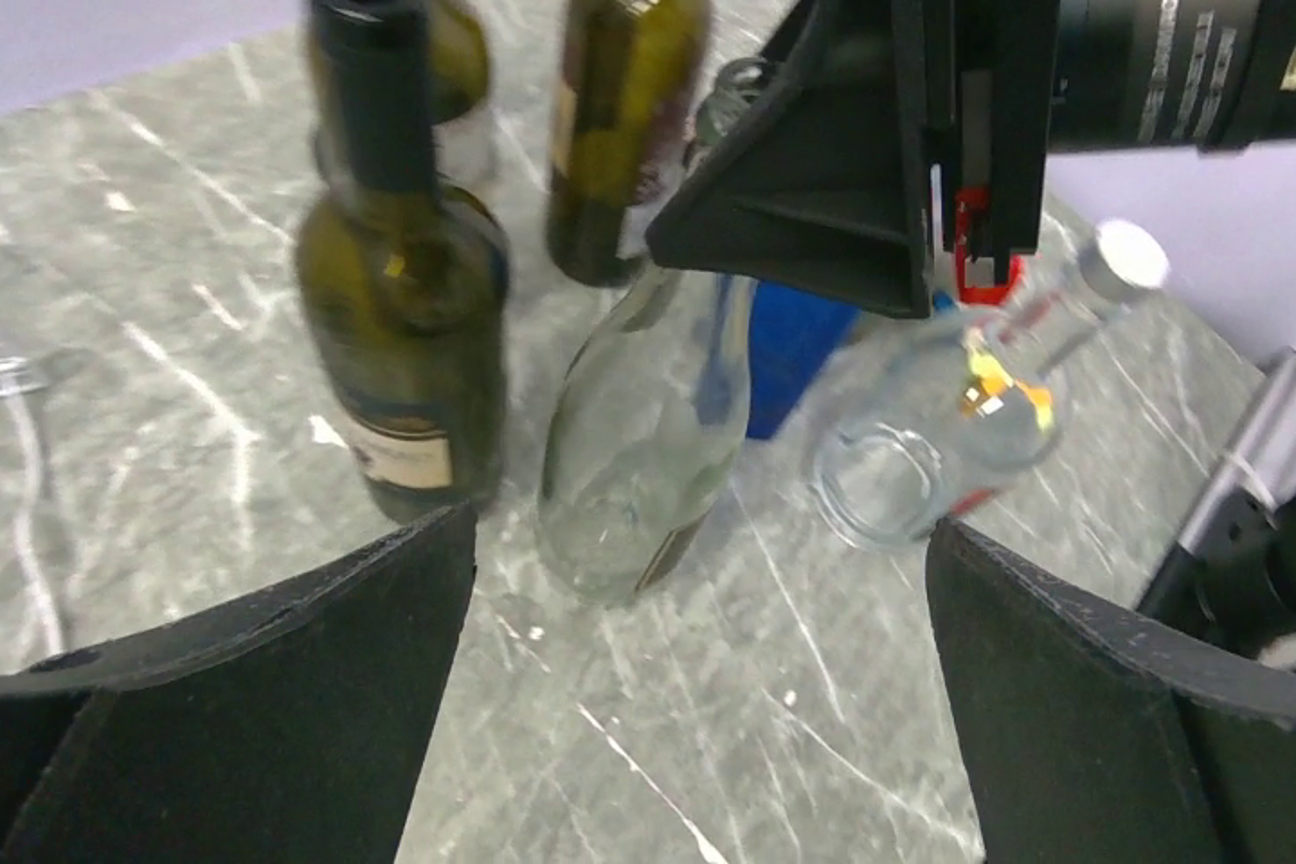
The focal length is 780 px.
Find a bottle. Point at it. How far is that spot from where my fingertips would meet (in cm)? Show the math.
Where the fingertips would meet: at (698, 528), depth ≈ 14.9 cm
Bottle: at (400, 261), depth ≈ 24.9 cm
Forward = object depth − fingertip depth = 24.9 − 14.9 = 10.0 cm
Right of the fingertips ≈ -10.0 cm
Down from the fingertips ≈ -7.4 cm
Total distance = √(forward² + right² + down²) = √(10.0² + (-10.0)² + (-7.4)²) = 16.0 cm
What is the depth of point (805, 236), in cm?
19.6
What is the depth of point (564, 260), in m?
0.51
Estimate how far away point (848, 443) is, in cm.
50.6
